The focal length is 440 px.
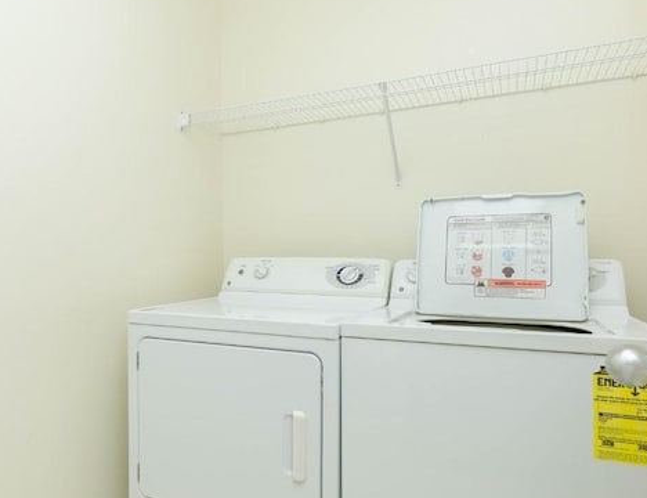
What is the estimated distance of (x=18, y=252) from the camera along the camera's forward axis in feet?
4.48

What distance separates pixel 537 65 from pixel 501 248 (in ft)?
2.41

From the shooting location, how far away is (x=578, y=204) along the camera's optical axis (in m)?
1.32

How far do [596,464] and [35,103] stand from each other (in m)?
1.83

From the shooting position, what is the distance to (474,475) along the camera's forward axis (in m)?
1.07

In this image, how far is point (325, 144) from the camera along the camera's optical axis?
1994 millimetres

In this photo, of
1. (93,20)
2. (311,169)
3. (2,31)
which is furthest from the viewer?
(311,169)

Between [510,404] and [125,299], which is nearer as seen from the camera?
[510,404]

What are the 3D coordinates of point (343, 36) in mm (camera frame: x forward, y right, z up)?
(1937, 94, 959)

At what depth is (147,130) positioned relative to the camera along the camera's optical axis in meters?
1.81

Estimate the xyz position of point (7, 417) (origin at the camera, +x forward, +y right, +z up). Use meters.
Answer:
(1.36, -0.92, -0.49)

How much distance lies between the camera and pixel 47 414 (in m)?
1.47

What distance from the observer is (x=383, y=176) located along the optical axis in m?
1.87

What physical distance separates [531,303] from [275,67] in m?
1.56

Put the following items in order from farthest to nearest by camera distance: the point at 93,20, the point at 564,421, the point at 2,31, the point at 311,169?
the point at 311,169 > the point at 93,20 > the point at 2,31 > the point at 564,421

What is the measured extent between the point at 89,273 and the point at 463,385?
1.29 metres

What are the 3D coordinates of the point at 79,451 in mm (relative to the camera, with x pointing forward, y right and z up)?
(1574, -828, -688)

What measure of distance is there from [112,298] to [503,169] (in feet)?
5.13

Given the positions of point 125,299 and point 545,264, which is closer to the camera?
point 545,264

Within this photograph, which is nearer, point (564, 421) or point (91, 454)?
point (564, 421)

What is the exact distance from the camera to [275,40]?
2.09 meters

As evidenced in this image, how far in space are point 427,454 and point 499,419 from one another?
0.21 metres

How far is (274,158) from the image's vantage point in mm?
2111
